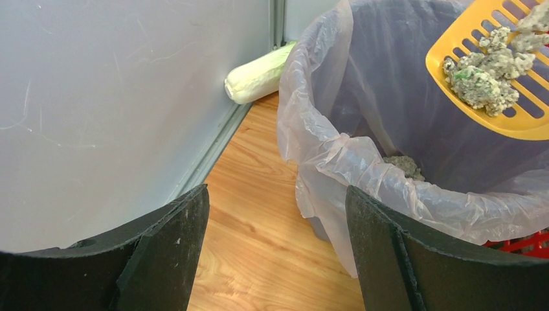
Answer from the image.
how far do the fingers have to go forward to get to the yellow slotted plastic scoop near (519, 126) 6.1 cm
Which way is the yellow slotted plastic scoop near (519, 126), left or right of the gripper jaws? Right
